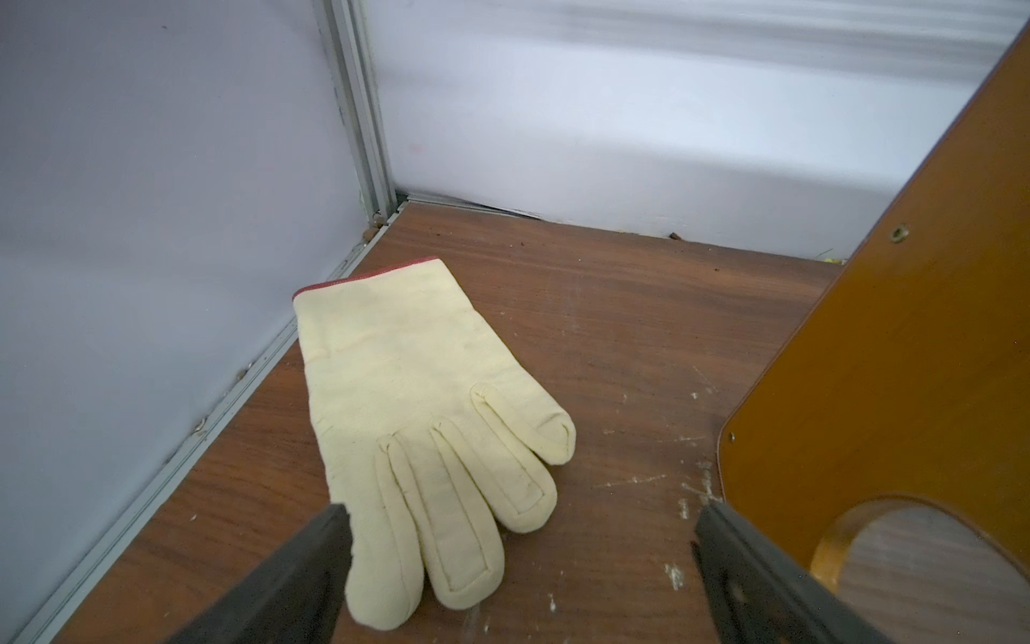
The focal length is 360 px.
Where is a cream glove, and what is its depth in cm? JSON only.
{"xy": [424, 402], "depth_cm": 23.3}
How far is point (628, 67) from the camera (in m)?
0.350
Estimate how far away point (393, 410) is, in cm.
22.7
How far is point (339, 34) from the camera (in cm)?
34.7
